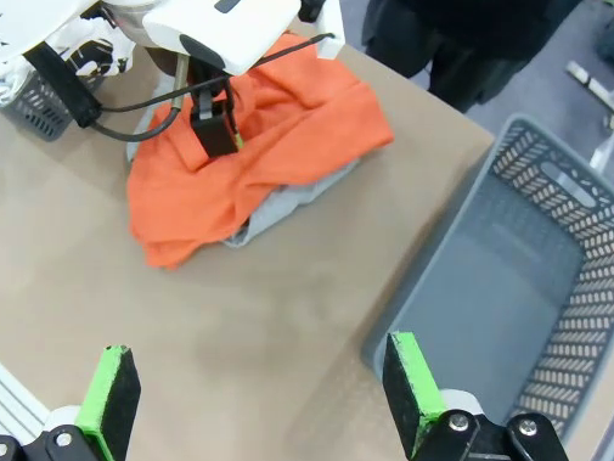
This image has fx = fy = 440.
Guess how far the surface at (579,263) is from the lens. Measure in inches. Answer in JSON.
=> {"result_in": 20.1}
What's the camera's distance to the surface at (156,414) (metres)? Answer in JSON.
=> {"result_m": 0.444}
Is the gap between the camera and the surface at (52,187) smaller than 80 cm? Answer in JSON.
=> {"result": true}
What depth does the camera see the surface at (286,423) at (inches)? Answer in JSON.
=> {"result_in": 17.8}
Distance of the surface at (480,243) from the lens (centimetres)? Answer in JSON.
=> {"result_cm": 50.6}
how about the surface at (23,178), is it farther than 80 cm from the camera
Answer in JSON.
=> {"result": false}
